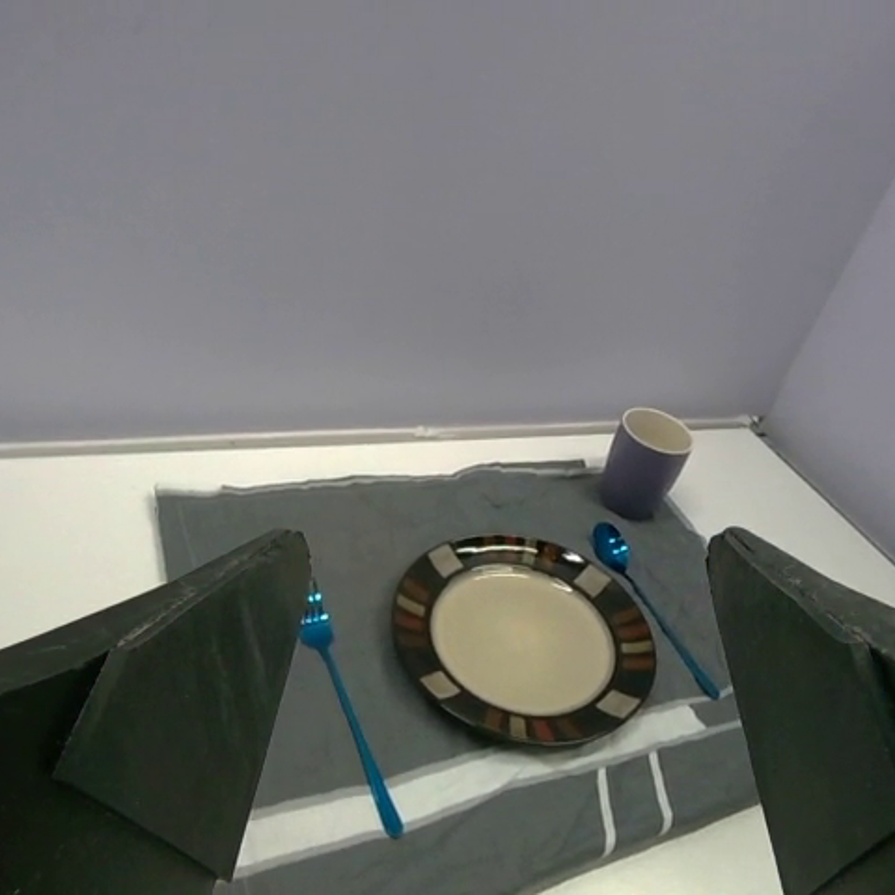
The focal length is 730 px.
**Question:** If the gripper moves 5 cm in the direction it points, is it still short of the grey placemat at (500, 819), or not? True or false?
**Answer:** false

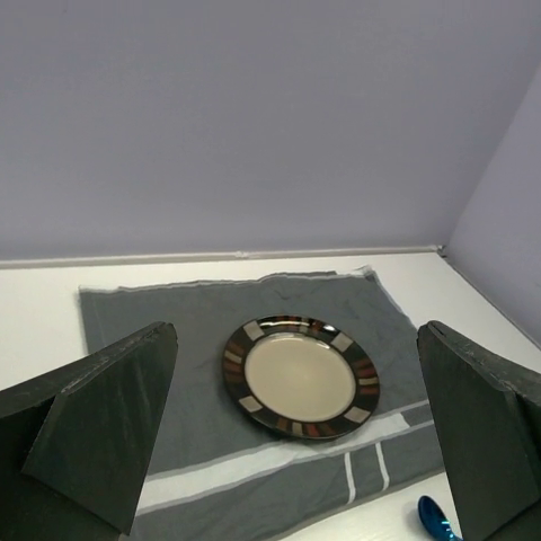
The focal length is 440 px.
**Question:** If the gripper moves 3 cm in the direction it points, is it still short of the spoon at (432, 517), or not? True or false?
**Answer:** false

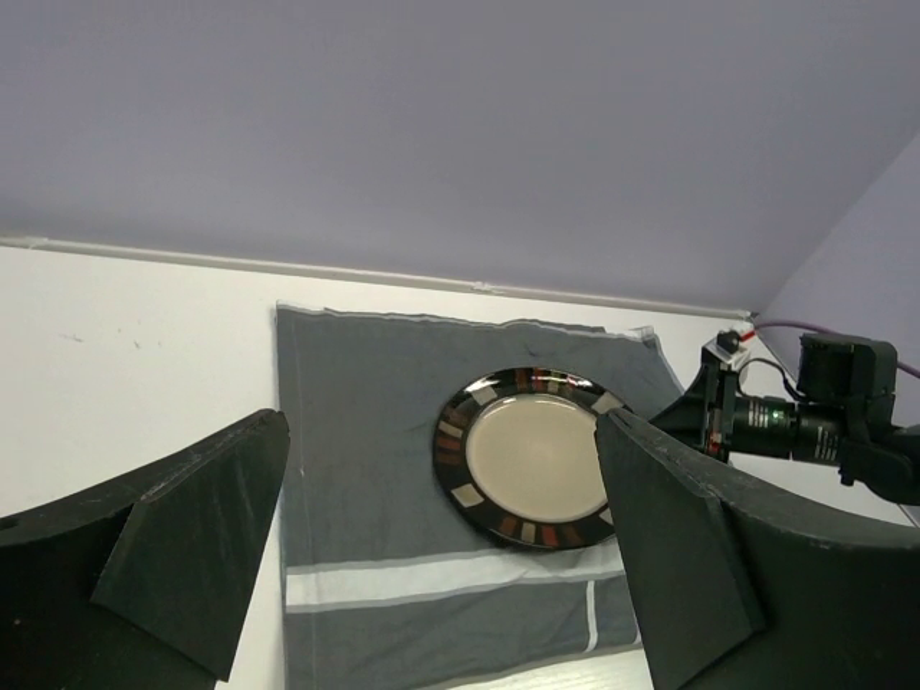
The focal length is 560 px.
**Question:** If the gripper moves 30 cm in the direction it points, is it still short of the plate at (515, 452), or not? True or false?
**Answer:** false

